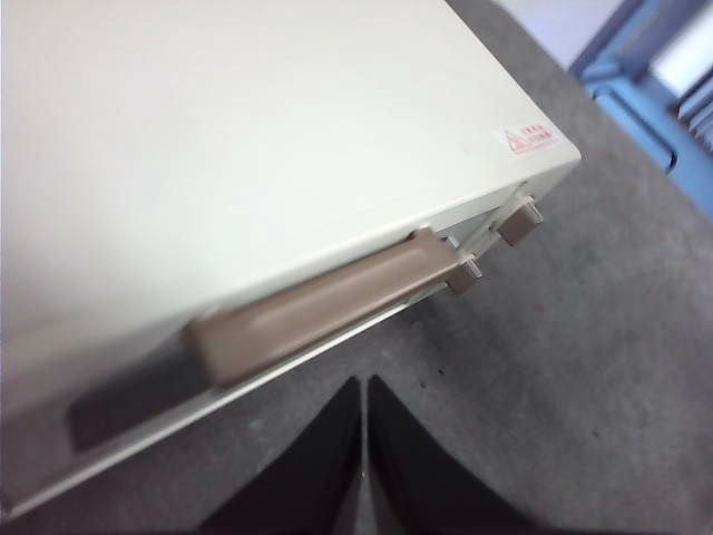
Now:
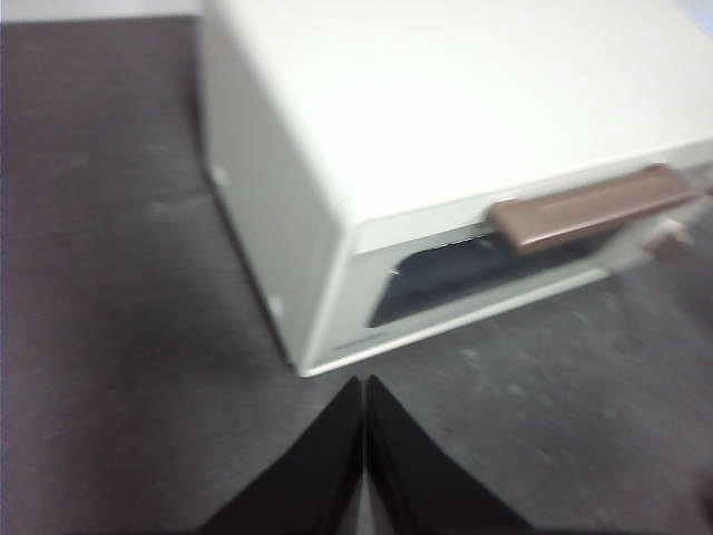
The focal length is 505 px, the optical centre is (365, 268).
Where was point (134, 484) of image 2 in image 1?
out of view
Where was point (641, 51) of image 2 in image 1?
[404, 88]
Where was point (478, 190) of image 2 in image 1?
[148, 319]
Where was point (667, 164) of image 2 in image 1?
[429, 228]
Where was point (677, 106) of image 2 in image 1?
[439, 159]
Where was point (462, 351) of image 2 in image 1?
[245, 424]
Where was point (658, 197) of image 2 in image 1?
[412, 279]
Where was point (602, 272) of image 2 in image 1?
[400, 307]
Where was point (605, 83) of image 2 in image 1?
[353, 135]
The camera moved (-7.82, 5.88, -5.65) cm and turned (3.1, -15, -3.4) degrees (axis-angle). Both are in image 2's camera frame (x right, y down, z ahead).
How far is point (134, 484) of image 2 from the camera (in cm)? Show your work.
Match in image 1: out of view, so can't triangulate
Depth by eye ~ 31.5 cm
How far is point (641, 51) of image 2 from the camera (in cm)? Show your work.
Match in image 1: (404, 88)
Lens distortion: small
With the camera's turn undone = (404, 88) rotated by (-3.1, 15, 3.4) degrees = (552, 115)
Parallax in x = 552 - 641 = -89 px
Pixels from centre = 552 - 365 = 187 px
Depth = (focal length * move right - pixels from centre * move ahead) / parallax = (505 * (-7.82) - 187 * (-5.65)) / (-89) = (-3949.1 - (-1056.55)) / (-89) = -2892.55 / (-89) = 32.5 cm
